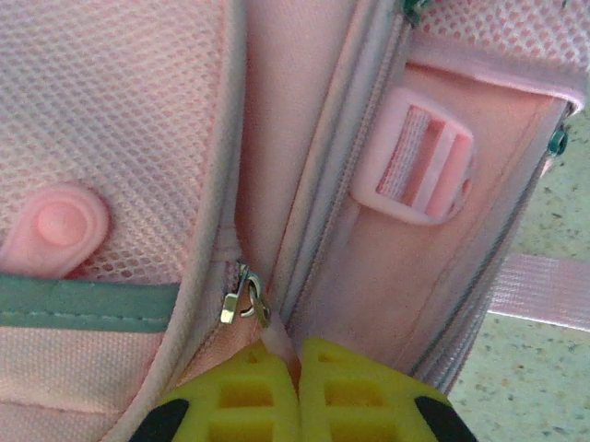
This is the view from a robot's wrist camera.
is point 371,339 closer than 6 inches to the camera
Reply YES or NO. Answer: YES
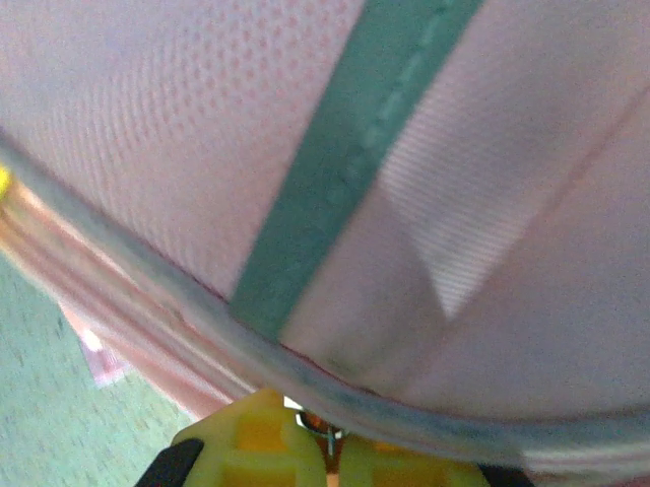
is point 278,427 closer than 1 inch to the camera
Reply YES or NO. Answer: NO
